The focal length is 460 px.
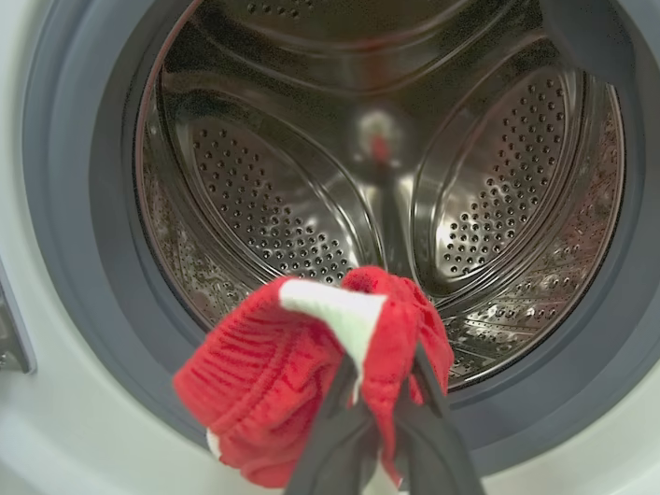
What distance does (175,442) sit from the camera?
0.28 meters

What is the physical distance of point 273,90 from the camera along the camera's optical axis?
504 millimetres

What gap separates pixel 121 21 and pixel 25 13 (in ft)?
0.11

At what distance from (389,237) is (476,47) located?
0.24 meters

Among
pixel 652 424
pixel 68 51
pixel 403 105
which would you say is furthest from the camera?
pixel 403 105

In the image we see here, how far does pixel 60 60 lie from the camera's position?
18.7 cm

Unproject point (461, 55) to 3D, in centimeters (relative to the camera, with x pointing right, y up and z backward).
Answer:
(13.1, 19.1, -44.8)

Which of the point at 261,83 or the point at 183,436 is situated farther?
the point at 261,83

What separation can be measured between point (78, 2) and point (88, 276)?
4.65 inches

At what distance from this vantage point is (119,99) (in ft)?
0.70

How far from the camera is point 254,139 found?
1.793ft

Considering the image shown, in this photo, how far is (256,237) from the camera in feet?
1.96

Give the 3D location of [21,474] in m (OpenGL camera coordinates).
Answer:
(-0.170, -0.126, -0.267)

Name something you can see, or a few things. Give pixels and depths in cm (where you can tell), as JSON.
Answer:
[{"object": "clothes", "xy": [248, 388]}, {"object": "drum", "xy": [379, 80], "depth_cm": 47.4}]

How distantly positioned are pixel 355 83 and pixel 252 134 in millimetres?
135

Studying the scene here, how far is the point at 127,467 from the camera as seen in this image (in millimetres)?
283

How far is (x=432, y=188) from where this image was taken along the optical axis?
543 mm

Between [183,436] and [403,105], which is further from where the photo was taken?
[403,105]
